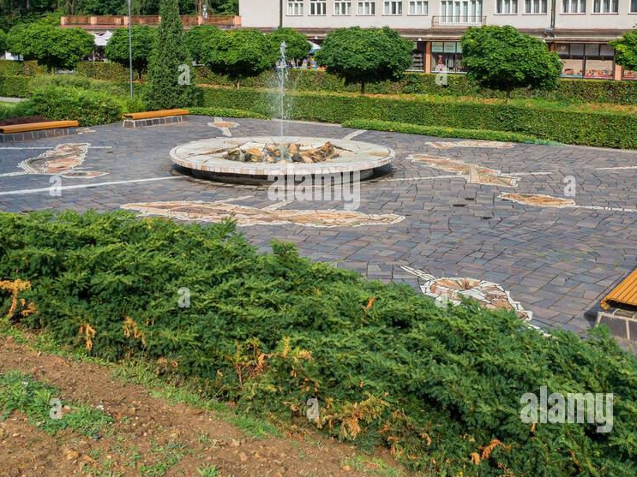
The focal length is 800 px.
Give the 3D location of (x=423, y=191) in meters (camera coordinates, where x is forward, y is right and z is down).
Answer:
(15.59, 2.05, -0.92)

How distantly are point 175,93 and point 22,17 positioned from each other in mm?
39682

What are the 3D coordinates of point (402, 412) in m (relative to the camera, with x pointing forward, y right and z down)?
(5.46, 0.57, 1.18)

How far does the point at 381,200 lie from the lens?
14670 millimetres

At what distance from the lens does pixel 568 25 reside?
3964 centimetres

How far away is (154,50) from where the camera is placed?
2805 centimetres

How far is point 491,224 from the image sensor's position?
42.2 ft

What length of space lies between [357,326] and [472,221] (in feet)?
23.9

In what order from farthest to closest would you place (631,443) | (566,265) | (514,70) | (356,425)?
1. (514,70)
2. (566,265)
3. (356,425)
4. (631,443)

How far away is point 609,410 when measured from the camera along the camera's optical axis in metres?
4.98

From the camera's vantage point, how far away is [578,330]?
27.4 ft

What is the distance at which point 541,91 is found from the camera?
27.1m

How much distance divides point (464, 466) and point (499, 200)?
10027 mm

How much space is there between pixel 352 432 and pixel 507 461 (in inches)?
41.0

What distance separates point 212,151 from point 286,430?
1263 centimetres

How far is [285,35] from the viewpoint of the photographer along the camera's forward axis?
107ft

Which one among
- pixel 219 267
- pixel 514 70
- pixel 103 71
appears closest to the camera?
pixel 219 267

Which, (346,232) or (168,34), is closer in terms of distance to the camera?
(346,232)

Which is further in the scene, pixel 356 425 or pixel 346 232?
pixel 346 232

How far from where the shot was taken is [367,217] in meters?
13.3

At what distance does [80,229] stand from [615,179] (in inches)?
508

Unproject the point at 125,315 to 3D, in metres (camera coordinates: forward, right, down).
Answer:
(7.01, -1.69, 0.67)

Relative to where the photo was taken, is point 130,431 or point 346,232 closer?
point 130,431
